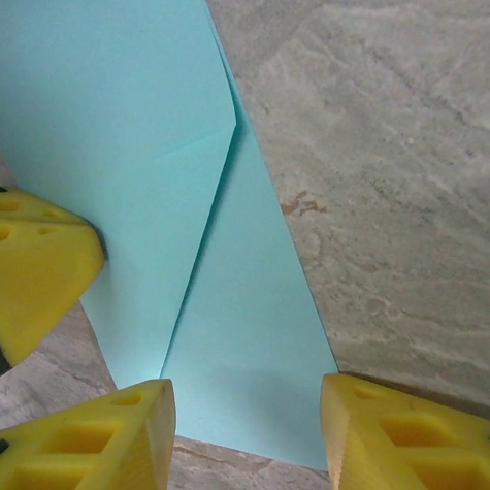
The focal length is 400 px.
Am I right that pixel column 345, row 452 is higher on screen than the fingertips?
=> no
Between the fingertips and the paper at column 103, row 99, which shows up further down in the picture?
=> the fingertips
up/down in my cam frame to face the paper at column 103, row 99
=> up
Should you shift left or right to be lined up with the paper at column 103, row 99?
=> left
